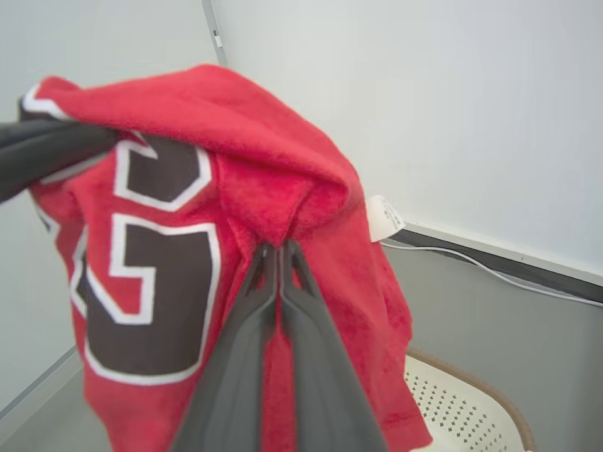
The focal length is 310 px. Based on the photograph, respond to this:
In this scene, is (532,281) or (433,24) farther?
(532,281)

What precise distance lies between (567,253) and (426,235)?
0.754 ft

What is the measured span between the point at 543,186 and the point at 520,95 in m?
0.14

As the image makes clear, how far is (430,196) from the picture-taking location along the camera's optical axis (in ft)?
2.08

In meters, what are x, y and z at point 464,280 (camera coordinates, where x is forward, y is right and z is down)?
(0.654, 0.325, 0.109)

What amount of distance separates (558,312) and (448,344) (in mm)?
204

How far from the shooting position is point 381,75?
0.56 m

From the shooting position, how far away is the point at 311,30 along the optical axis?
0.54 metres

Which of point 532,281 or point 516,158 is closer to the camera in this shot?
point 516,158

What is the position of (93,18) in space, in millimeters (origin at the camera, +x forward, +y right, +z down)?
(413, -302, -306)

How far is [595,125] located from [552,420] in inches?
15.97

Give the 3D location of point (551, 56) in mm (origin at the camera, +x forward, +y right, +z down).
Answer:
(405, 312, -212)

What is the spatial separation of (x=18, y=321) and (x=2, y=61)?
0.38 metres

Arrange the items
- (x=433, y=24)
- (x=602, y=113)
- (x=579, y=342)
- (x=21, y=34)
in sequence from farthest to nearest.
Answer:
(x=579, y=342) > (x=433, y=24) > (x=602, y=113) > (x=21, y=34)

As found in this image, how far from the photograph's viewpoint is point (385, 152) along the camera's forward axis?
0.65m

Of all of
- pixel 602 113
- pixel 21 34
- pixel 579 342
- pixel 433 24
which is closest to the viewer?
pixel 21 34

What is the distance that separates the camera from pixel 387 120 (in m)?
0.60

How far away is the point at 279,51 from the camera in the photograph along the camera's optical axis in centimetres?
60.4

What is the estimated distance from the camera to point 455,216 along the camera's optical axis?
62.4 centimetres

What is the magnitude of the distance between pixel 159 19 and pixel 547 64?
1.842 ft

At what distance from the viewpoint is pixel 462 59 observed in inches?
18.53

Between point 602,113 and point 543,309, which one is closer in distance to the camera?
point 602,113

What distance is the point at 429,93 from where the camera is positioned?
1.728ft
